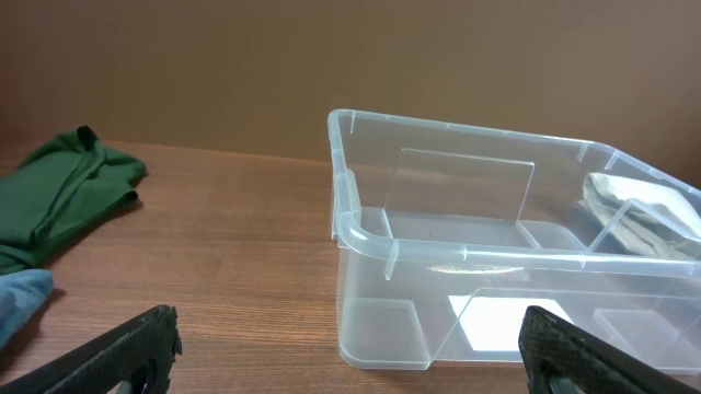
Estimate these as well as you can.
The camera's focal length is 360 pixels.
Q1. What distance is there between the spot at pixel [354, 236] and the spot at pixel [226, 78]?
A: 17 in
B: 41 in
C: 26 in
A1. A

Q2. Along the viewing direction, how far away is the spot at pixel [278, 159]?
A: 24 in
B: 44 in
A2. A

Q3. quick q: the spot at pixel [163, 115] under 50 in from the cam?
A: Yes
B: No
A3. A

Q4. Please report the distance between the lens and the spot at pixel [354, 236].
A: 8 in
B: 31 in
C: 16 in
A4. A

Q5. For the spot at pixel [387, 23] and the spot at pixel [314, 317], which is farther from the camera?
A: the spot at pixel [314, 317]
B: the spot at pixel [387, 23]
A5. B

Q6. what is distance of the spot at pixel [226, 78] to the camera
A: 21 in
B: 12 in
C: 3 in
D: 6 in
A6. A

